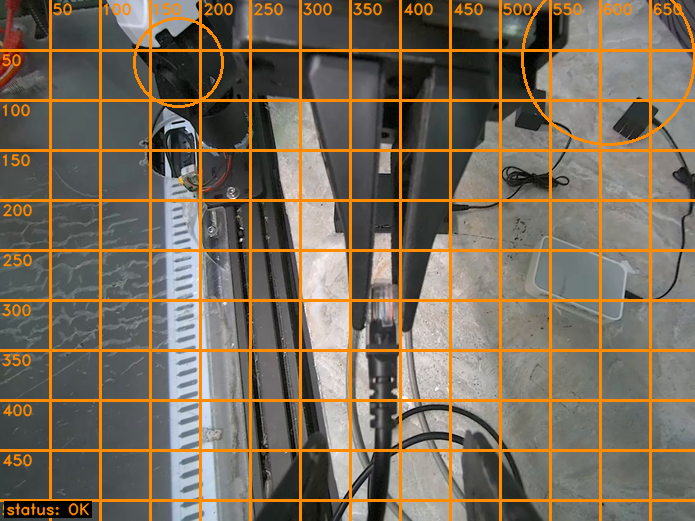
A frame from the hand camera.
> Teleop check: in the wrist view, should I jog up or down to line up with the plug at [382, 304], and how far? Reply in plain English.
I'd say 22 millimeters up.
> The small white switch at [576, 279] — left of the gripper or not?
no
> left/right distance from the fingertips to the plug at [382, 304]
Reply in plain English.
Looks like 3 millimeters left.
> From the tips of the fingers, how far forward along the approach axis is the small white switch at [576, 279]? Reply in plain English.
Close to 268 millimeters.
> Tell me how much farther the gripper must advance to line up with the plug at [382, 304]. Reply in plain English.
37 millimeters or so.
